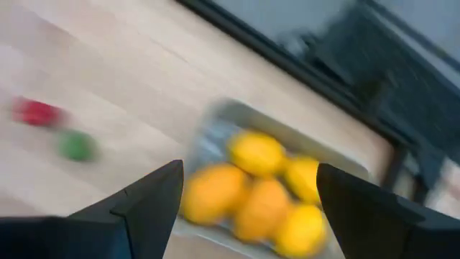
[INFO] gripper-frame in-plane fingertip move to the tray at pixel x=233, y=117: Left by 0.8 centimeters and down by 2.5 centimeters.
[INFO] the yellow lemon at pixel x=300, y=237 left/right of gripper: Right.
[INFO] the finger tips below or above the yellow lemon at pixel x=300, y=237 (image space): Above.
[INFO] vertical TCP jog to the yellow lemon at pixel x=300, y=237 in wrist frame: Down by 14.6 centimeters.
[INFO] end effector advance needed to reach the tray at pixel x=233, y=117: 16.1 centimeters.
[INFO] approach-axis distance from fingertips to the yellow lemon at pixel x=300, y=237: 10.4 centimeters.
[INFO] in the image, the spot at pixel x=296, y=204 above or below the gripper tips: Below.
